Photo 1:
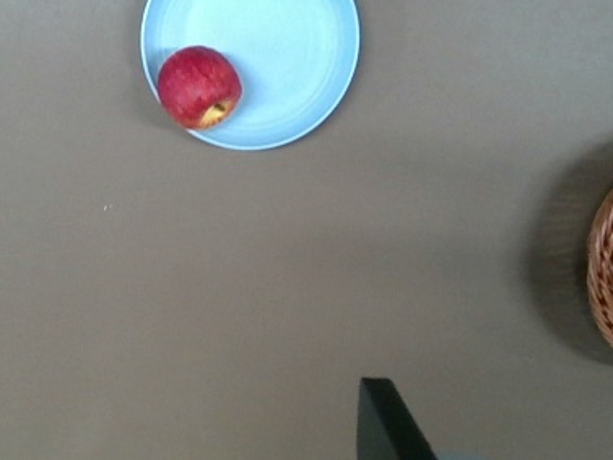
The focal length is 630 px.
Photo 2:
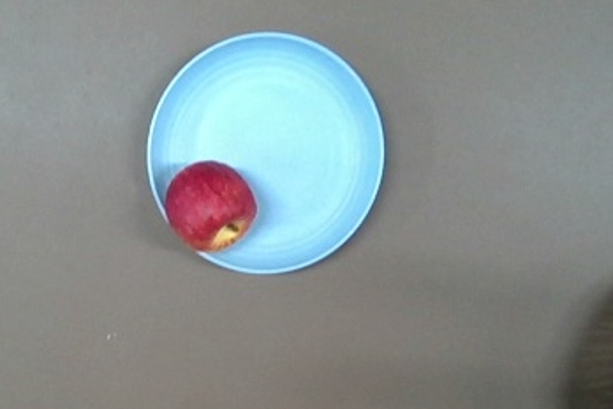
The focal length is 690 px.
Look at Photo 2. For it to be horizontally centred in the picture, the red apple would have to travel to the right.
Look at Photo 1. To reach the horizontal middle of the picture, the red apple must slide right.
